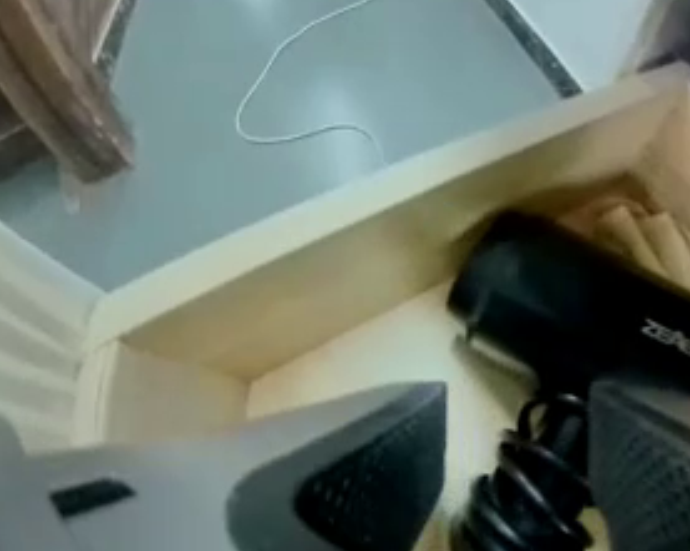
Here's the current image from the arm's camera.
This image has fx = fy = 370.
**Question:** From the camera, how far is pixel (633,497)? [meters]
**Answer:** Looking through the camera, pixel (633,497) is about 0.069 m away.

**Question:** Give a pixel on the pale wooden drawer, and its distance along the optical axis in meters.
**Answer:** (330,238), 0.133 m

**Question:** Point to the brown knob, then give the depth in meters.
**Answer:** This image doesn't seem to have a brown knob in it.

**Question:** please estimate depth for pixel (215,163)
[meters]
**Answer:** Pixel (215,163) sits 0.955 m from the camera.

